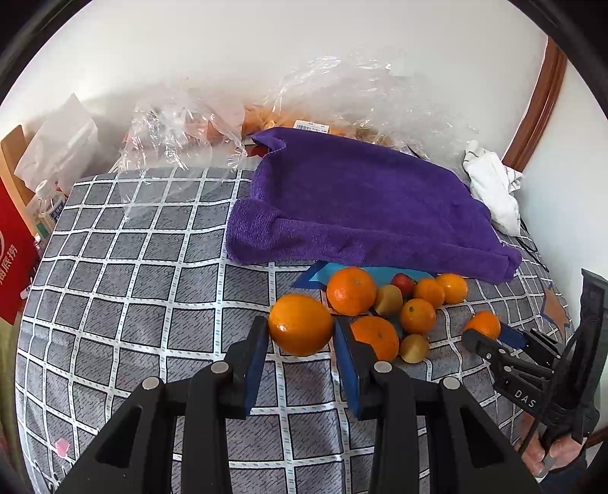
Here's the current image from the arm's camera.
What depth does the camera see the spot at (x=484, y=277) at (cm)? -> Close to 23.7 centimetres.
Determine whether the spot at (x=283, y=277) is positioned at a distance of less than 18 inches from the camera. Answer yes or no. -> Yes.
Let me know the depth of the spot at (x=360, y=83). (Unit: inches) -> About 12.7 inches.
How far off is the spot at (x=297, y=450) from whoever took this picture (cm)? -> It's 11.4 centimetres away.
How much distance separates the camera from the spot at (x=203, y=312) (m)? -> About 0.163 metres.
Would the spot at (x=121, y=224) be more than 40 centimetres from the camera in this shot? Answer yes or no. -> No.
